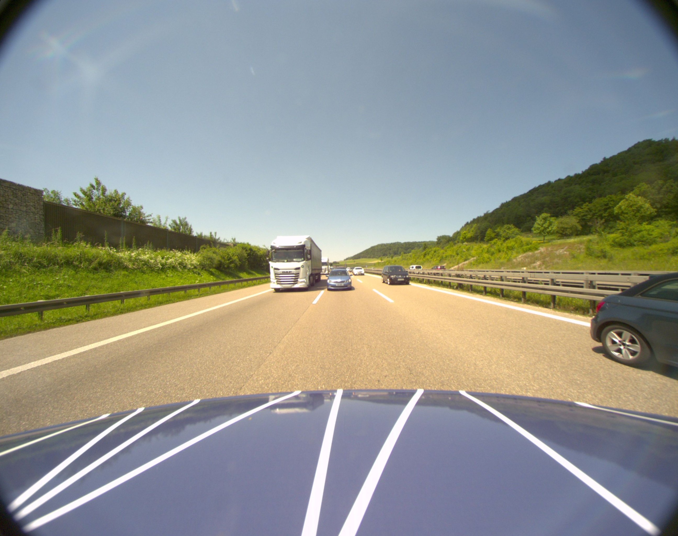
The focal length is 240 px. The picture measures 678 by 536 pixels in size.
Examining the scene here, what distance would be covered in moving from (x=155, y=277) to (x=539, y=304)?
70.9ft

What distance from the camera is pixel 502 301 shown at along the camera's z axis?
1057 cm

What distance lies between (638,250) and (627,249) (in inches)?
126

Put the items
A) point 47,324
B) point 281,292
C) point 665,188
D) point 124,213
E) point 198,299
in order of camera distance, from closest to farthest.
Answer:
point 47,324, point 198,299, point 281,292, point 124,213, point 665,188

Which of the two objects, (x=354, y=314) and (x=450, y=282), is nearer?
(x=354, y=314)

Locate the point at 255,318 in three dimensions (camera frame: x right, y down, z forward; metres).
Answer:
(-2.92, 1.65, 8.20)

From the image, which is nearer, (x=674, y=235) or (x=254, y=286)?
(x=254, y=286)

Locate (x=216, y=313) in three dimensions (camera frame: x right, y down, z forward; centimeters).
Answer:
(-484, 166, 932)

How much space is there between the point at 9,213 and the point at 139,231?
26.7ft

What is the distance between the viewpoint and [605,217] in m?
76.6

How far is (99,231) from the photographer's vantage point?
16155 millimetres

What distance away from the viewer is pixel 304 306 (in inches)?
413

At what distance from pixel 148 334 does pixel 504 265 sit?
171ft

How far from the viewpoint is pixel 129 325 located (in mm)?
7518

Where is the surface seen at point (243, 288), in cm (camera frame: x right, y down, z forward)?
(-832, 152, 2037)

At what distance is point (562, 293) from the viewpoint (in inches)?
298

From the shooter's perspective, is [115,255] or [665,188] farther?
[665,188]

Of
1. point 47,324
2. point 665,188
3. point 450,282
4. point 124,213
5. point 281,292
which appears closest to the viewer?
point 47,324

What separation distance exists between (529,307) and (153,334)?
12.8 meters

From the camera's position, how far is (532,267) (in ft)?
122

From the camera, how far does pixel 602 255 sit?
2890cm

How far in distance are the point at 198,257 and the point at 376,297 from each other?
21.2 metres

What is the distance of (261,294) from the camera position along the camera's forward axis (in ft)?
52.4
